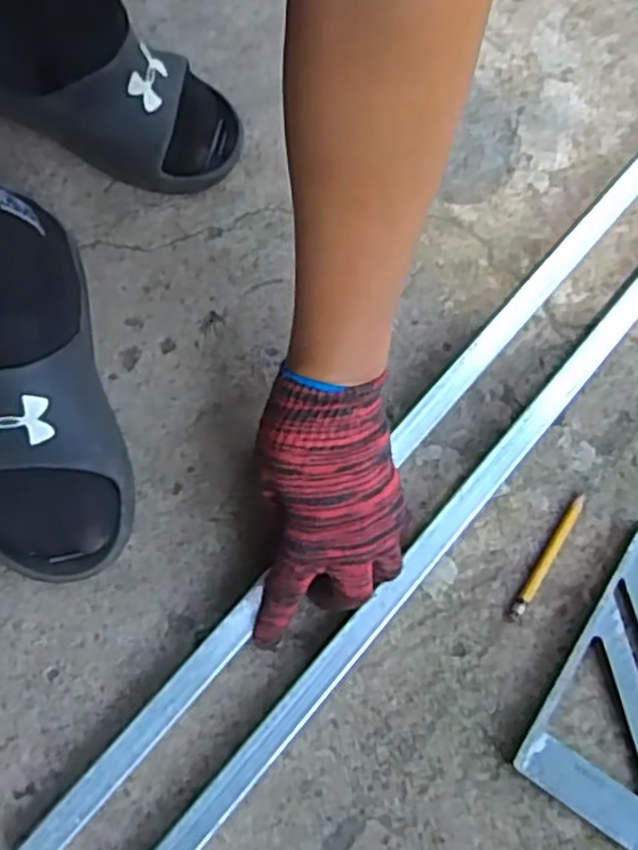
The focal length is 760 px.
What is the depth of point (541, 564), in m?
0.499
